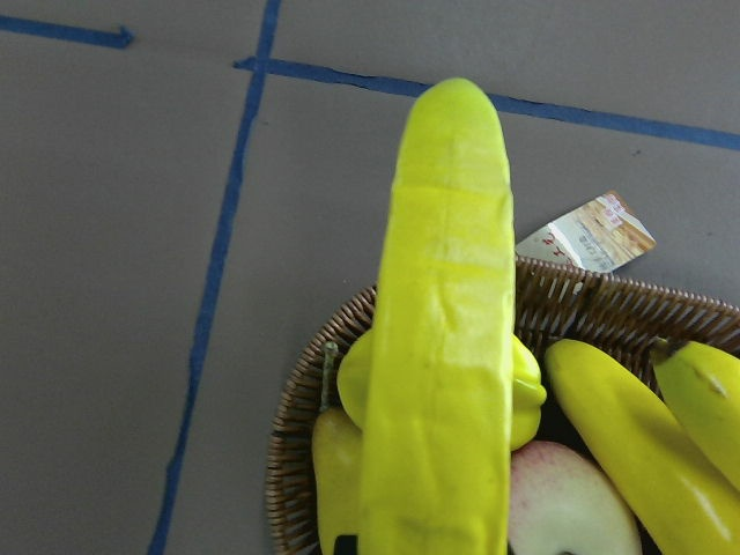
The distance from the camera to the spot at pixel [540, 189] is 0.339 metres.
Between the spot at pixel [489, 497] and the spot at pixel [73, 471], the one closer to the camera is the spot at pixel [489, 497].
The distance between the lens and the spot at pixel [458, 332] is 0.118 metres.
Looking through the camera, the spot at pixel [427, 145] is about 0.141 metres away.
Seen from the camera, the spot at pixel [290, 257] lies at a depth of 0.346 metres.
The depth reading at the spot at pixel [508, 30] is 0.352 metres.
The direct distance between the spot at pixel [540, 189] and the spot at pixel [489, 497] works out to 0.265 metres.
